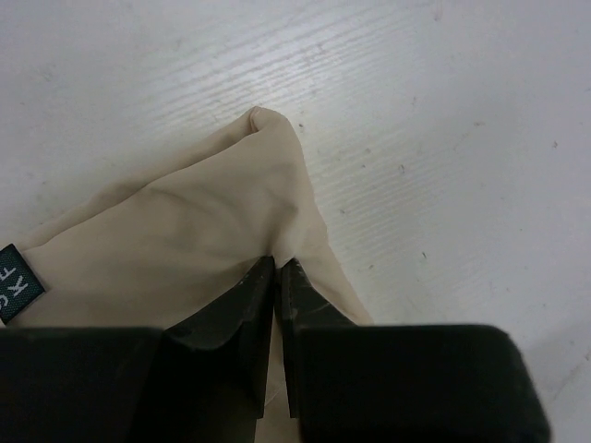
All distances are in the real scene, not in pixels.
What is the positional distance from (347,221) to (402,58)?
7.4 cm

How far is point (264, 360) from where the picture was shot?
0.116 meters

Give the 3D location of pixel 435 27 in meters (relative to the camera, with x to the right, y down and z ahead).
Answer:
(0.059, -0.086, 0.153)

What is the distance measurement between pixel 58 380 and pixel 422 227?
0.162 metres

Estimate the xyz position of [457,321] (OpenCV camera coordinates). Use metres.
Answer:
(0.083, 0.050, 0.188)

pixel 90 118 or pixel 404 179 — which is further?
pixel 404 179

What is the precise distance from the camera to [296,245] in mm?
151

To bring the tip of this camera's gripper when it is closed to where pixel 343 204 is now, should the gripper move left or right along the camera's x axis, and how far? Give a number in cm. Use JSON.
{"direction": "right", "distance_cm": 2.6}

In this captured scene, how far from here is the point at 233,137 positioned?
14.1cm

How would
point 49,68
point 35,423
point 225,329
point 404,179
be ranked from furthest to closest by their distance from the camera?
point 404,179 → point 49,68 → point 225,329 → point 35,423

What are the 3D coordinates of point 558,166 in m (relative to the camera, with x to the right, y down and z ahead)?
(0.133, -0.031, 0.183)

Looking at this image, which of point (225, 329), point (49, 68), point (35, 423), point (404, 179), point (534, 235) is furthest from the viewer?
point (534, 235)

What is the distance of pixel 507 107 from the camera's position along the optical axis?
169mm

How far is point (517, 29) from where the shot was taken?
16.2 centimetres

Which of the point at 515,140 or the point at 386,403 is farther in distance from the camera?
the point at 515,140

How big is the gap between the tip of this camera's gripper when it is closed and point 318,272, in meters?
0.018

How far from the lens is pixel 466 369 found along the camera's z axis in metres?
0.031

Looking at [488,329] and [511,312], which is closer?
[488,329]

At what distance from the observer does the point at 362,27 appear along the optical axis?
146 millimetres

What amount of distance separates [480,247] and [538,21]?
4.24 inches

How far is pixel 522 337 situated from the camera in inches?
7.89

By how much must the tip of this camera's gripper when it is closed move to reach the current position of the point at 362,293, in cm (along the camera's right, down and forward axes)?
(3.6, 1.5, 2.1)

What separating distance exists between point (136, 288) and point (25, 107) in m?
0.075

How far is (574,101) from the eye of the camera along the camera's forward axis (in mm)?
177

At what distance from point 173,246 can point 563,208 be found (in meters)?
0.196

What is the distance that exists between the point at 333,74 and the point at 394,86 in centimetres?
2.8

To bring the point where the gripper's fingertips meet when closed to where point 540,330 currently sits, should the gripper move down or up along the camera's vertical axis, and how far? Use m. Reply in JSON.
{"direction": "down", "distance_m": 0.043}
